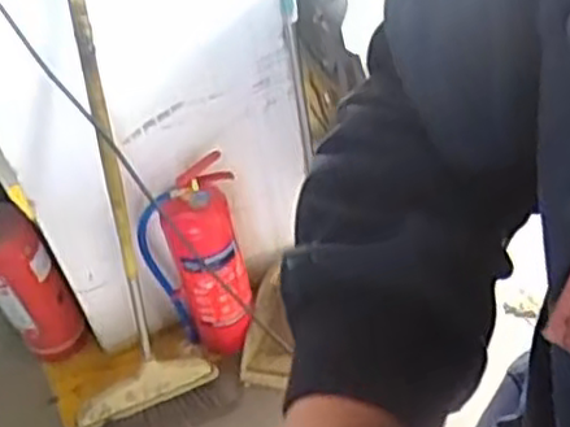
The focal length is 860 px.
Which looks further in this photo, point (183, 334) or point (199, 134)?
point (183, 334)

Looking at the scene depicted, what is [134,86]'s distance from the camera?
1400mm

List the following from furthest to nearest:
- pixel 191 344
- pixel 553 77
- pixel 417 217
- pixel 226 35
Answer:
pixel 191 344
pixel 226 35
pixel 417 217
pixel 553 77

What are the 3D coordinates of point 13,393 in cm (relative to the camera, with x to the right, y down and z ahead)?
(-56.2, 37.5, 180.0)

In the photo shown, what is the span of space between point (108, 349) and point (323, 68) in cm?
74.7

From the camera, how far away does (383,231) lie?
0.379 metres

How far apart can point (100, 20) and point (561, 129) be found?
44.49 inches

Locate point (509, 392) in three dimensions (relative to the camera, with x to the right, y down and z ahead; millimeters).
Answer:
(142, 113, 532)

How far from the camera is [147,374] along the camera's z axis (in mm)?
1627

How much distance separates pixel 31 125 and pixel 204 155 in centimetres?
35.3

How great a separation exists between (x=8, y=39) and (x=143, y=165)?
42.3 cm

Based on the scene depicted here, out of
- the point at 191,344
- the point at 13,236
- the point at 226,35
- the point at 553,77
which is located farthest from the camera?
the point at 191,344

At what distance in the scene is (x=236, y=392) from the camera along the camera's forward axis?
1690 millimetres

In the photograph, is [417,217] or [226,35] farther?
[226,35]

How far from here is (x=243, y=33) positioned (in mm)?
1474

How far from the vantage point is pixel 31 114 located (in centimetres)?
128.4

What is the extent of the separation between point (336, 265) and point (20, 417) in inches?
61.12

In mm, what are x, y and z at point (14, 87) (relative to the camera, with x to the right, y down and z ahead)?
(-375, -175, 1222)

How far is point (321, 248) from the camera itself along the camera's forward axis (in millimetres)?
378

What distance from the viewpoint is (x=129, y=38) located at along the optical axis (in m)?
1.350

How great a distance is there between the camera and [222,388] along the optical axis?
167.4 cm

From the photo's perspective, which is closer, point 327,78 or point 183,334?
point 327,78

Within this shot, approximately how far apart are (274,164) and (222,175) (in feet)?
0.574
